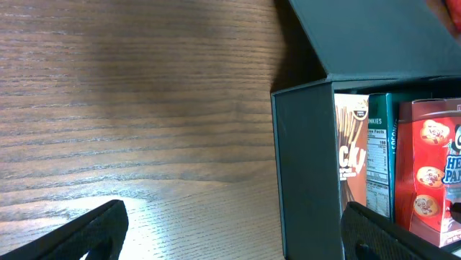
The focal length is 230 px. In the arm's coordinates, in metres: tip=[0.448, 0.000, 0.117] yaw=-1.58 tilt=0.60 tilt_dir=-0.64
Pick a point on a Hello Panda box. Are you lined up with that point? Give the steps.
Hello Panda box: pixel (428, 165)
Spot straight below the gripper: (179, 169)
Error right in the picture ≈ 0.220 m
Error up in the picture ≈ 0.004 m
Picture right, in the arm's axes = (cos(yaw), sin(yaw)) = (cos(-1.58), sin(-1.58)) = (-0.009, -1.000)
Picture up, in the arm's axes = (-sin(yaw), cos(yaw)) = (1.000, -0.009)
Move = error right × picture right + error up × picture up = 0.220 × (-0.009, -1.000) + 0.004 × (1.000, -0.009) = (0.002, -0.220) m
Goal = tip + move = (0.448, 0.000) + (0.002, -0.220) = (0.450, -0.220) m
Length of the move = √(0.002² + (-0.220)²) = 0.220 m
Lined up (within 0.02 m)? 0.220 ≥ 0.02, so no
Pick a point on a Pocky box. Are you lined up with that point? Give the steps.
Pocky box: pixel (351, 104)
Spot straight below the gripper: (179, 169)
Error right in the picture ≈ 0.168 m
Error up in the picture ≈ 0.065 m
Picture right, in the arm's axes = (cos(yaw), sin(yaw)) = (cos(-1.58), sin(-1.58)) = (-0.009, -1.000)
Picture up, in the arm's axes = (-sin(yaw), cos(yaw)) = (1.000, -0.009)
Move = error right × picture right + error up × picture up = 0.168 × (-0.009, -1.000) + 0.065 × (1.000, -0.009) = (0.063, -0.169) m
Goal = tip + move = (0.448, 0.000) + (0.063, -0.169) = (0.511, -0.169) m
Length of the move = √(0.063² + (-0.169)²) = 0.180 m
Lined up (within 0.02 m)? 0.180 ≥ 0.02, so no
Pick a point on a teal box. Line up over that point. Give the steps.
Teal box: pixel (383, 115)
Spot straight below the gripper: (179, 169)
Error right in the picture ≈ 0.206 m
Error up in the picture ≈ 0.053 m
Picture right, in the arm's axes = (cos(yaw), sin(yaw)) = (cos(-1.58), sin(-1.58)) = (-0.009, -1.000)
Picture up, in the arm's axes = (-sin(yaw), cos(yaw)) = (1.000, -0.009)
Move = error right × picture right + error up × picture up = 0.206 × (-0.009, -1.000) + 0.053 × (1.000, -0.009) = (0.051, -0.206) m
Goal = tip + move = (0.448, 0.000) + (0.051, -0.206) = (0.499, -0.206) m
Length of the move = √(0.051² + (-0.206)²) = 0.212 m
Lined up before the move (within 0.02 m)? 0.212 ≥ 0.02, so no
